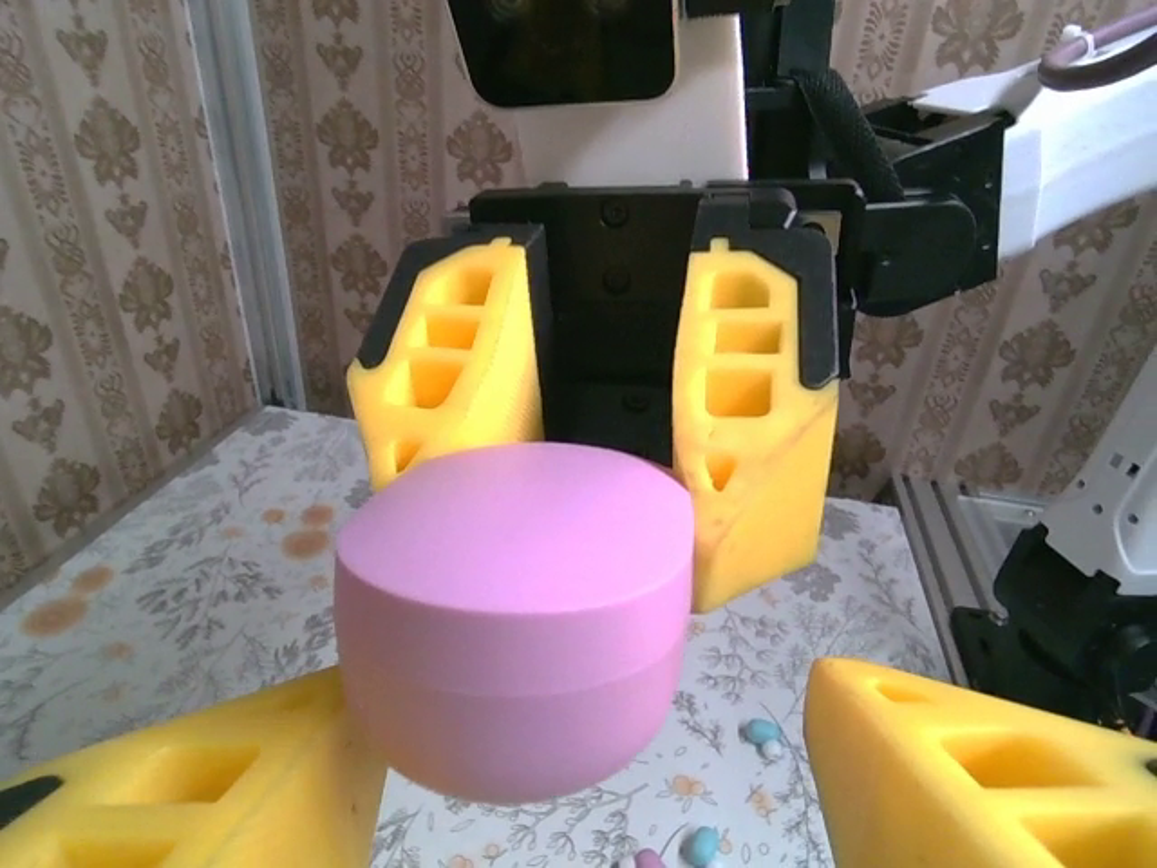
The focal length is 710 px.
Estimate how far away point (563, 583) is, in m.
0.07
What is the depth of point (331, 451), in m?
0.74
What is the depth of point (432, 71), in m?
0.67
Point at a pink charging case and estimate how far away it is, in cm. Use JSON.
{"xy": [512, 588], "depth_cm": 6.4}
